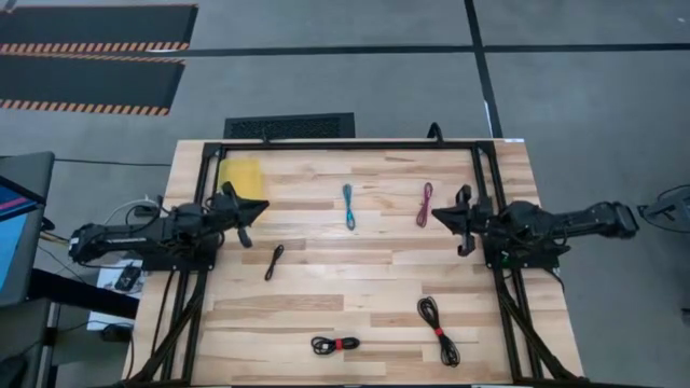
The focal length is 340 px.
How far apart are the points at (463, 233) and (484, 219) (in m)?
0.070
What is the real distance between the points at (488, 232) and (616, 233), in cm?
32.0
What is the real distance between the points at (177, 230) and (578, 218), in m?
0.970
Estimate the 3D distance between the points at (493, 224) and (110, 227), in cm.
91.4
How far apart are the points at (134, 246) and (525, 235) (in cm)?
98.4
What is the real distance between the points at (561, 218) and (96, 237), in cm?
113.2
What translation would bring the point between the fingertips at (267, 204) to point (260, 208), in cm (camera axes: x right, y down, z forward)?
-1.6, 1.1, -1.8
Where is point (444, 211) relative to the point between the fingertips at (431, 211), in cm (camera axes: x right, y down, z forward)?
3.2, 0.0, 0.2
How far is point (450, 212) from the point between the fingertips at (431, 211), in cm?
4.8
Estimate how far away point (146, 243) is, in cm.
89.7
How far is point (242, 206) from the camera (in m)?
0.893
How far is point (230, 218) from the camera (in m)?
0.855
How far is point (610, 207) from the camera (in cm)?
82.3
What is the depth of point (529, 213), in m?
0.762
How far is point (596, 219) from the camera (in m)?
0.818
